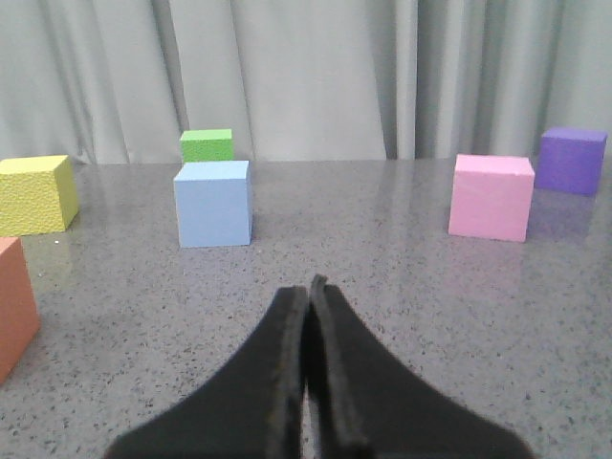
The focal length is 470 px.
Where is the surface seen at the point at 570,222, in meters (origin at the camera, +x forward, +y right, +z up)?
(0.448, 0.250, -0.013)

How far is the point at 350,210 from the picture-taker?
0.49m

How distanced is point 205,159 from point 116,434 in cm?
38.0

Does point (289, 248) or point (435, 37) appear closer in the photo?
point (289, 248)

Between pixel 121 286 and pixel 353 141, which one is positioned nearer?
pixel 121 286

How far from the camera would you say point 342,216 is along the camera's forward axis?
47.5cm

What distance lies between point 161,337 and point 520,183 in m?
0.30

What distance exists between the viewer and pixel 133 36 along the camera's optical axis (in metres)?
0.64

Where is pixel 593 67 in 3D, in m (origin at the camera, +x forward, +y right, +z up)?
(0.671, 0.407, 0.200)

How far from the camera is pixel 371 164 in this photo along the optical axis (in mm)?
667

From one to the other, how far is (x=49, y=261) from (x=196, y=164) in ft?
0.48

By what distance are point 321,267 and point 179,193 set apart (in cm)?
13.3

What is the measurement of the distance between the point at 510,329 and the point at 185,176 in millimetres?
271

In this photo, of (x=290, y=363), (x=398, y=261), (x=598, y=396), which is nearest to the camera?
(x=290, y=363)

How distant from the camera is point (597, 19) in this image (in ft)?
2.14

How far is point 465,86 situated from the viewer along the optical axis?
68.8 cm

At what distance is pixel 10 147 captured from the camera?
0.69 m

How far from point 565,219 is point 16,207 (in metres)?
0.51

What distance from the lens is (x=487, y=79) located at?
700 millimetres

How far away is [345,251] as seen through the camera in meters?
0.40

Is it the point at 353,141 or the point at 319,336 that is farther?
the point at 353,141

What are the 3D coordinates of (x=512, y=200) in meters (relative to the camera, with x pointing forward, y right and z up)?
(0.396, 0.172, 0.007)

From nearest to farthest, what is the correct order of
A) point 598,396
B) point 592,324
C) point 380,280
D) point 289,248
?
1. point 598,396
2. point 592,324
3. point 380,280
4. point 289,248
